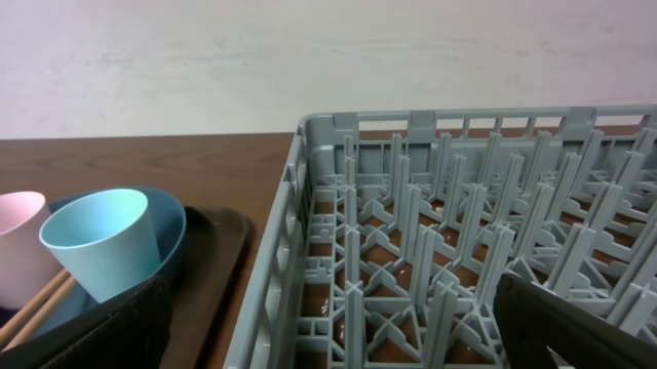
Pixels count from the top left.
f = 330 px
- Swiping the light blue cup near (104, 241) toward the gripper: left or right, from the camera's view?
- right
- Poking the light blue cup near (104, 241) so it moves away from the image's vertical centre line: right or left side?
- right
- Splitting the image down the middle, would the right piece hold more or less of the grey rack near (431, 205) than the left piece?
- more
